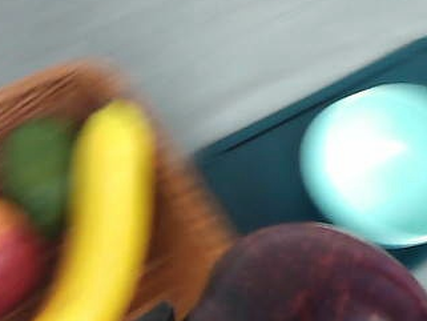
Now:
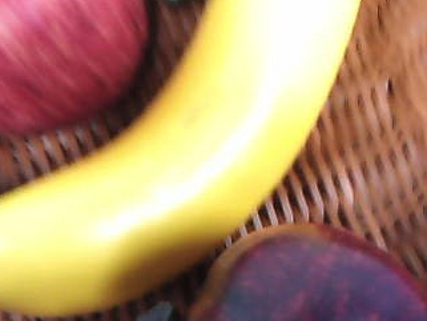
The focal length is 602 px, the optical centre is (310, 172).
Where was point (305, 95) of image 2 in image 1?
[119, 282]
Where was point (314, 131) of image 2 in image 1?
[134, 288]
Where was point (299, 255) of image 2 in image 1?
moved
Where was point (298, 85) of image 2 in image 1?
[115, 279]
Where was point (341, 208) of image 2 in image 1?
out of view
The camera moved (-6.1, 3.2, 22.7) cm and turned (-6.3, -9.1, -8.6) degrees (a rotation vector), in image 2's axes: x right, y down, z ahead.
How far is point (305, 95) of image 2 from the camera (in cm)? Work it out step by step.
In image 1: (119, 282)
Lens distortion: small
Corrected for the turn = (119, 282) rotated by (6.3, 9.1, 8.6) degrees = (213, 191)
Shift in y = 191 - 95 = 96 px
Pixels from centre = 191 - 172 = 19 px
Depth = (focal length * move down - pixels from centre * move ahead) / shift = (602 * 3.2 - 19 * 22.7) / 96 = (1926.4 - 431.3) / 96 = 1495.1 / 96 = 15.6 cm
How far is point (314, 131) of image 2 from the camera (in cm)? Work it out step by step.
In image 1: (134, 288)
Lens distortion: small
Corrected for the turn = (134, 288) rotated by (6.3, 9.1, 8.6) degrees = (226, 199)
Shift in x = 226 - 314 = -88 px
Pixels from centre = 226 - 310 = -84 px
Depth = (focal length * move right - pixels from centre * move ahead) / shift = (602 * (-6.1) - (-84) * 22.7) / (-88) = (-3672.2 - (-1906.8)) / (-88) = -1765.4 / (-88) = 20.1 cm
